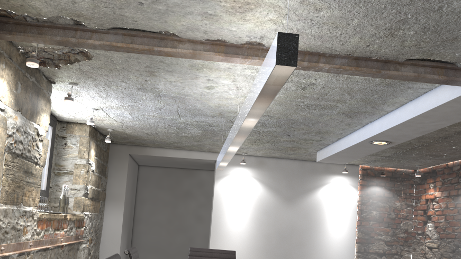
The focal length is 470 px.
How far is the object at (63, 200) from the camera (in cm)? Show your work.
Edges: (63, 184), (62, 212)
Physical size ~ 28.9 cm
Size in the image = sqrt((63 - 62)**2 + (212 - 184)**2) = 28 px
Depth = focal length * physical size / size in the image = 470 * 28.9 / 28 = 485.1 cm
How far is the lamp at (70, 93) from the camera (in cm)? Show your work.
Edges: (73, 82), (68, 101)
Physical size ~ 16.0 cm
Size in the image = sqrt((73 - 68)**2 + (101 - 82)**2) = 20 px
Depth = focal length * physical size / size in the image = 470 * 16.0 / 20 = 376.0 cm
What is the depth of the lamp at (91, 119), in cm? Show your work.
Edges: (94, 108), (90, 125)
Physical size ~ 18.2 cm
Size in the image = sqrt((94 - 90)**2 + (125 - 108)**2) = 17 px
Depth = focal length * physical size / size in the image = 470 * 18.2 / 17 = 503.2 cm
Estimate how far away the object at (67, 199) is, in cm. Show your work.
Edges: (68, 186), (66, 213)
Physical size ~ 28.5 cm
Size in the image = sqrt((68 - 66)**2 + (213 - 186)**2) = 27 px
Depth = focal length * physical size / size in the image = 470 * 28.5 / 27 = 496.1 cm
